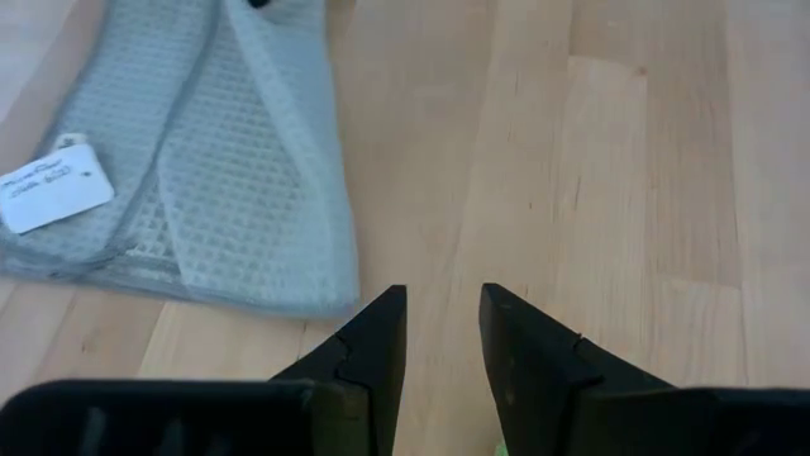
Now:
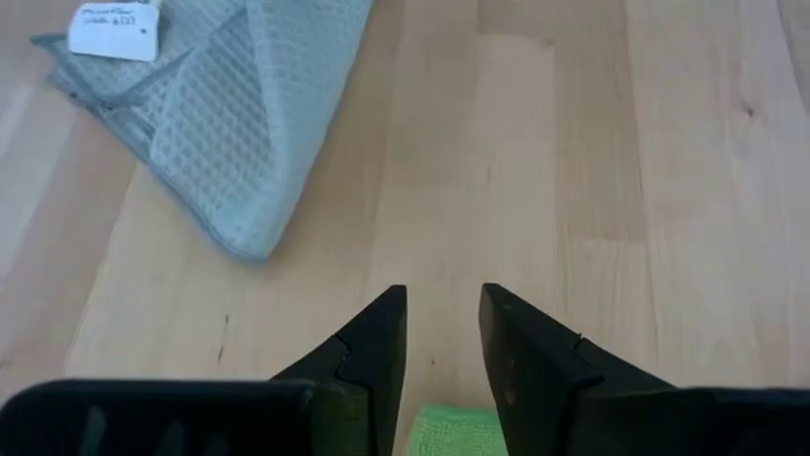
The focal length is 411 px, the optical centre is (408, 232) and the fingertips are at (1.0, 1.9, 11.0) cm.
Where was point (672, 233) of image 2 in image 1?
[769, 280]
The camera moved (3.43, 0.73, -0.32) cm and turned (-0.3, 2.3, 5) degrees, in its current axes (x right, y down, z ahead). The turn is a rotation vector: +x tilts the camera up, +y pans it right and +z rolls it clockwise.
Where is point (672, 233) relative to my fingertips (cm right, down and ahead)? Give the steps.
In image 1: (769, 280)
Lens distortion: small
Without the rotation = (769, 280) rotated by (0.3, -2.3, -5) degrees = (743, 246)
Disparity in x = 743 - 672 = 71 px
Pixels from centre = 743 - 408 = 335 px
Depth = (focal length · move right - pixels from centre · move ahead) / disparity = (411 · 3.43 - 335 · (-0.32)) / 71 = (1409.73 - (-107.2)) / 71 = 1516.93 / 71 = 21.4 cm
Right of the camera ≈ 13.9 cm
Down from the camera ≈ 0.1 cm
Offset = (right, down, depth) - fingertips = (13.9, 0.1, 21.4) - (1.0, 1.9, 11.0) = (12.9, -1.8, 10.4) cm
Would closing now pinch that exact spot? no
